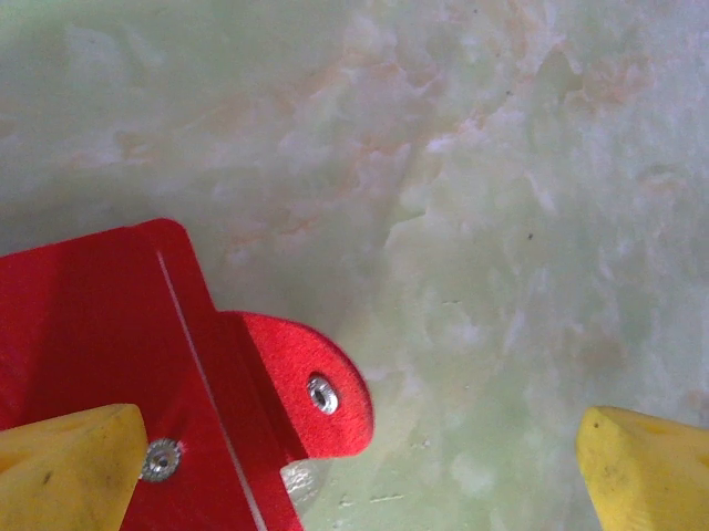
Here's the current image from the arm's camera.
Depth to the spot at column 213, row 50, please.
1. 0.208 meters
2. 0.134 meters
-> 2. 0.134 meters
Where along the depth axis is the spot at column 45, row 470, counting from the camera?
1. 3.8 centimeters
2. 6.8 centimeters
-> 2. 6.8 centimeters
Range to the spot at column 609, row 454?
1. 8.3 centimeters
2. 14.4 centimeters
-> 1. 8.3 centimeters
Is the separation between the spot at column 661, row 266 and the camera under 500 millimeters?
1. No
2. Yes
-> 2. Yes
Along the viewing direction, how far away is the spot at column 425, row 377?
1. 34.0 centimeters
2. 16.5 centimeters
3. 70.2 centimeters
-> 2. 16.5 centimeters
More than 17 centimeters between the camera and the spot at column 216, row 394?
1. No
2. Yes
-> 1. No
